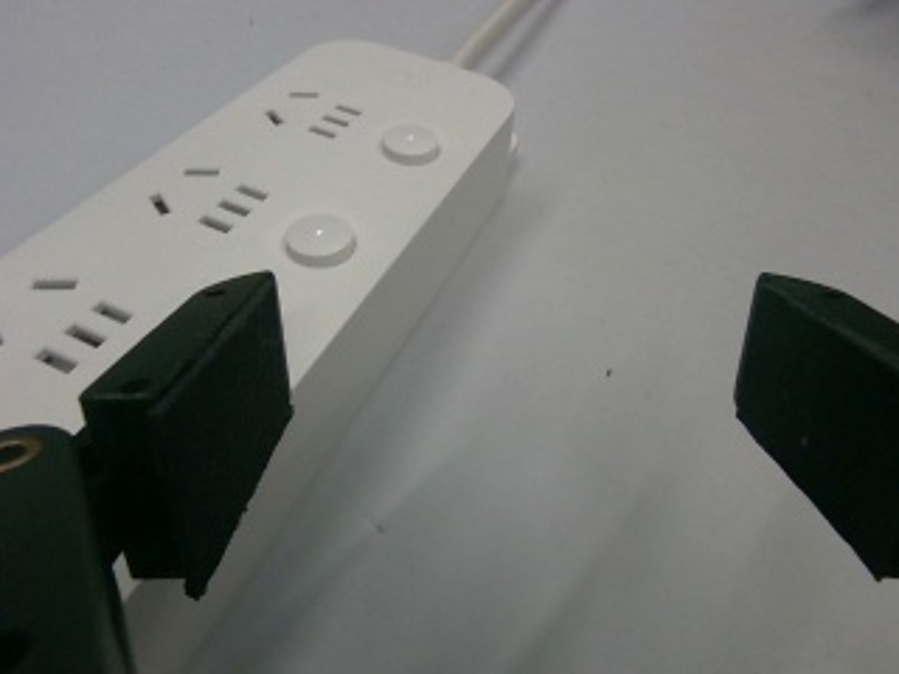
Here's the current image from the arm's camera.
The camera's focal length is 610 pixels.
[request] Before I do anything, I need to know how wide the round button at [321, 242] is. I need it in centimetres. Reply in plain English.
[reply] The breadth of the round button at [321, 242] is about 1.5 cm.
